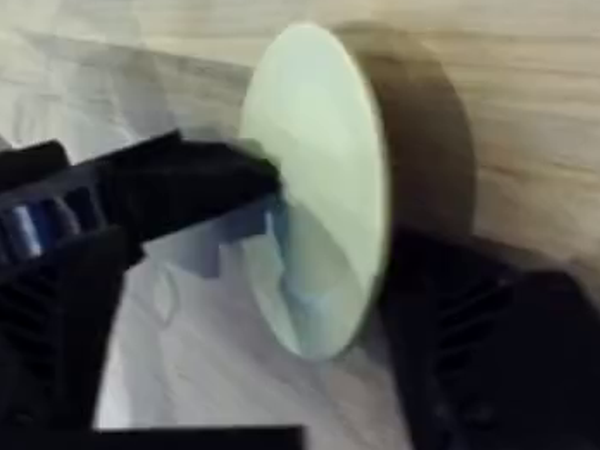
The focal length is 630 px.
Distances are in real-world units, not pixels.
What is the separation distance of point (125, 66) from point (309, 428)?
21.9 cm

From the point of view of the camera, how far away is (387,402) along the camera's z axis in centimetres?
22.6

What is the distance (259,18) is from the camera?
259 millimetres

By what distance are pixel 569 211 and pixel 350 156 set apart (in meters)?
0.060

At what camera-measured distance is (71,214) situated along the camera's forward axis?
21.2cm

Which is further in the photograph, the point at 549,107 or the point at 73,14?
the point at 73,14

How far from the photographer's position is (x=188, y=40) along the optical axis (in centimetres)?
29.8

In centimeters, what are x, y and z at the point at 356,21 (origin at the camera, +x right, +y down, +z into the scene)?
(1.9, -7.2, 22.1)

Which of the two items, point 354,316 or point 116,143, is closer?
point 354,316

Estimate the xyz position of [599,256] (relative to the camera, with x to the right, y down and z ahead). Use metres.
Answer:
(0.076, 0.008, 0.169)

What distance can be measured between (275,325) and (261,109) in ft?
0.275

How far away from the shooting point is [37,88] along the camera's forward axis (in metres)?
0.450

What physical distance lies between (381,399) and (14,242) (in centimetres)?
14.1

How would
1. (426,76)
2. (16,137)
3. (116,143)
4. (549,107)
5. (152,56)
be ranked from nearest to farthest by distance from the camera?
(549,107), (426,76), (152,56), (116,143), (16,137)

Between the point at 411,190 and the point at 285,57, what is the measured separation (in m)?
0.065

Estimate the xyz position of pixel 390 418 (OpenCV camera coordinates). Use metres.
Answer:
(0.031, 0.067, 0.226)

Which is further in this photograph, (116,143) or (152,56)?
(116,143)

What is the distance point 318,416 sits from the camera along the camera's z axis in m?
0.254

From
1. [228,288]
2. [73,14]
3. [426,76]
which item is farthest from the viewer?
[73,14]

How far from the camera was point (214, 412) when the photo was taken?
0.310 m

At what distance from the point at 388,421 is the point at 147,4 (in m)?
0.237

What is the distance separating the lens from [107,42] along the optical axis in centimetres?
36.1

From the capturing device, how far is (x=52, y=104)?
433 mm
